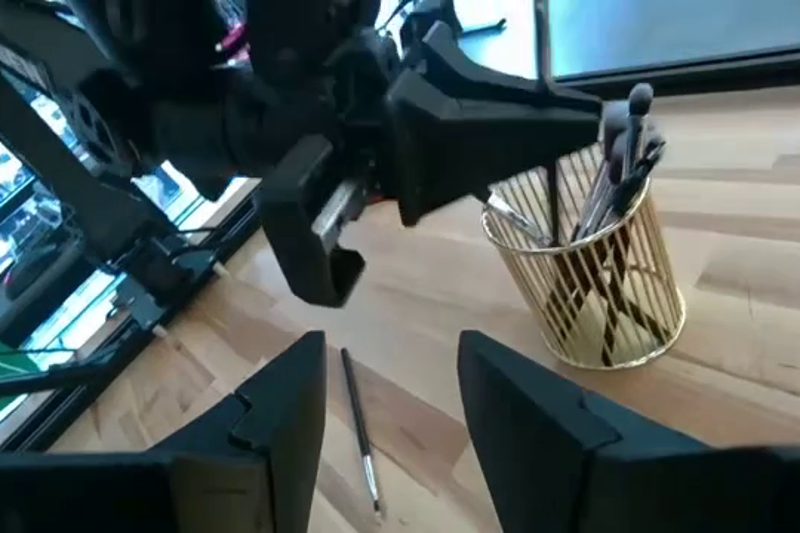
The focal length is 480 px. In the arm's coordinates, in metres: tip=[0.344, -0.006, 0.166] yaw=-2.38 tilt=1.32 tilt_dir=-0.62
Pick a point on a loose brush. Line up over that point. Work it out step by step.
Loose brush: at (360, 430)
Where the gripper would land: below the picture
Error right in the picture ≈ -0.126 m
Error up in the picture ≈ 0.114 m
Picture right, in the arm's axes = (cos(yaw), sin(yaw)) = (cos(-2.38), sin(-2.38)) = (-0.724, -0.690)
Picture up, in the arm's axes = (-sin(yaw), cos(yaw)) = (0.690, -0.724)
Move = error right × picture right + error up × picture up = -0.126 × (-0.724, -0.690) + 0.114 × (0.690, -0.724) = (0.170, 0.004) m
New position = tip + move = (0.344, -0.006) + (0.170, 0.004) = (0.514, -0.002) m
Length of the move = √(0.170² + 0.004²) = 0.170 m
Lined up before the move (within 0.02 m)? 0.170 ≥ 0.02, so no
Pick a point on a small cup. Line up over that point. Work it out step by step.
Small cup: at (594, 274)
Where the gripper would land: below the picture
Error right in the picture ≈ 0.048 m
Error up in the picture ≈ 0.104 m
Picture right, in the arm's axes = (cos(yaw), sin(yaw)) = (cos(-2.38), sin(-2.38)) = (-0.724, -0.690)
Picture up, in the arm's axes = (-sin(yaw), cos(yaw)) = (0.690, -0.724)
Move = error right × picture right + error up × picture up = 0.048 × (-0.724, -0.690) + 0.104 × (0.690, -0.724) = (0.037, -0.108) m
New position = tip + move = (0.344, -0.006) + (0.037, -0.108) = (0.381, -0.114) m
Length of the move = √(0.037² + (-0.108)²) = 0.114 m
Lined up before the move (within 0.02 m)? 0.114 ≥ 0.02, so no
